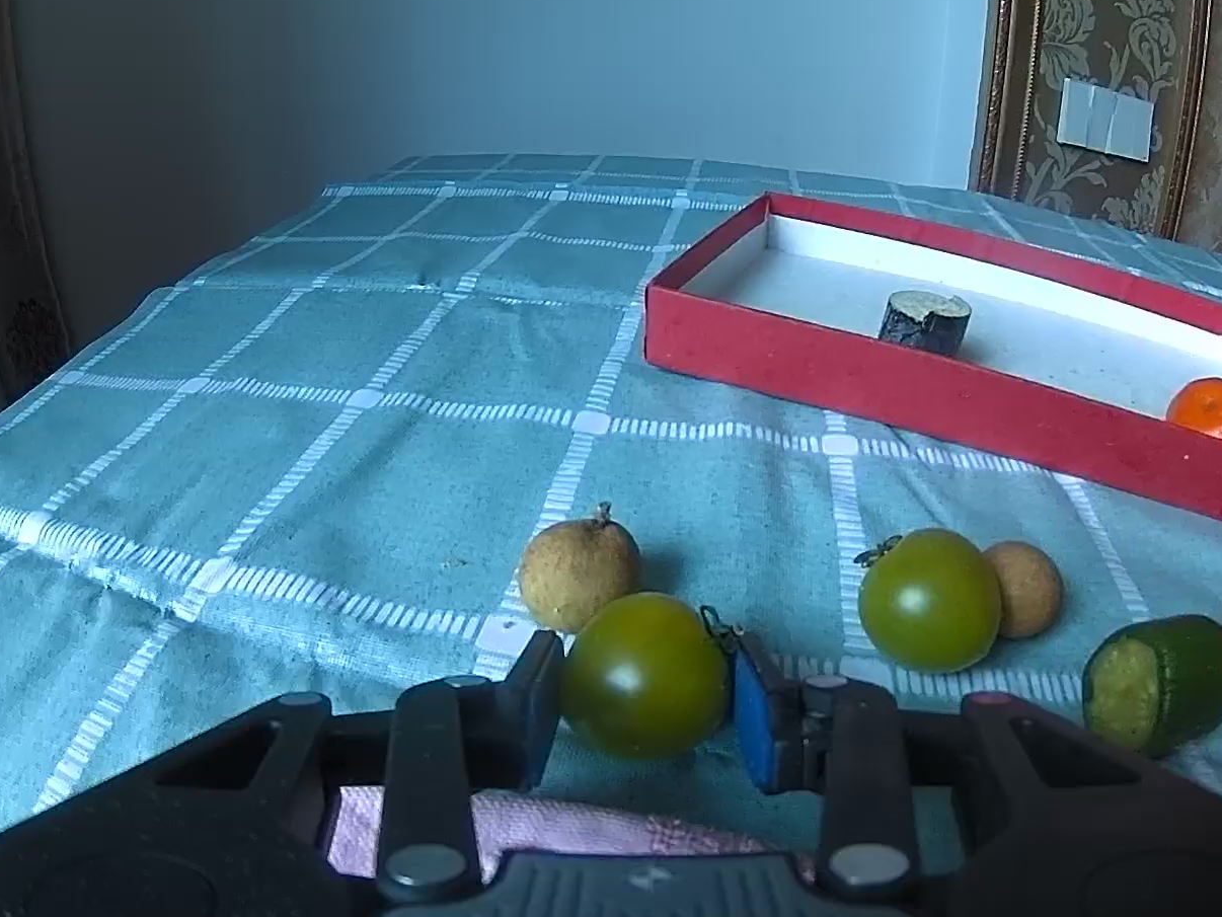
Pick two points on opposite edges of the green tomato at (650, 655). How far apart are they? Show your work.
Actual size ~ 3.1 cm
Opposite edges: (636, 760), (659, 593)
Size in pixels = sqrt((659 - 636)**2 + (760 - 593)**2) = 169 px
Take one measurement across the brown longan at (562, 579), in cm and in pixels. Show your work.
Actual size ~ 3.1 cm
Opposite edges: (525, 606), (628, 533)
Size in pixels = sqrt((628 - 525)**2 + (606 - 533)**2) = 126 px
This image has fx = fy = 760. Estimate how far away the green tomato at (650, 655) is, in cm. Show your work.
Depth = focal length * actual size / size in pixels = 760 * 3.1 / 169 = 13.9 cm
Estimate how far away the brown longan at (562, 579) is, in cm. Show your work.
Depth = focal length * actual size / size in pixels = 760 * 3.1 / 126 = 18.7 cm
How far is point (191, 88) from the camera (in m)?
0.708
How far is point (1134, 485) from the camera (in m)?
0.239
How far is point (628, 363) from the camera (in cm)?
30.9
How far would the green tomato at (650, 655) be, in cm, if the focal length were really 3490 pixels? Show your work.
Depth = focal length * actual size / size in pixels = 3490 * 3.1 / 169 = 64.0 cm
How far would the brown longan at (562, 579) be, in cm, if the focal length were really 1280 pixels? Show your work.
Depth = focal length * actual size / size in pixels = 1280 * 3.1 / 126 = 31.5 cm
